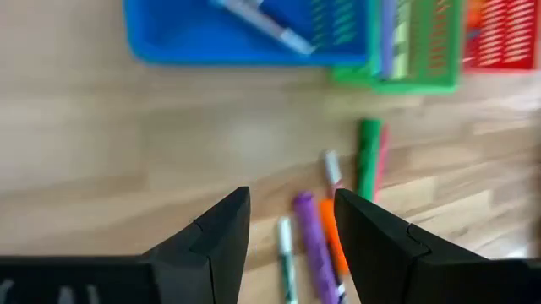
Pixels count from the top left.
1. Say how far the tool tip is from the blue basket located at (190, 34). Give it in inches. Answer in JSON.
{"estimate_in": 5.7}
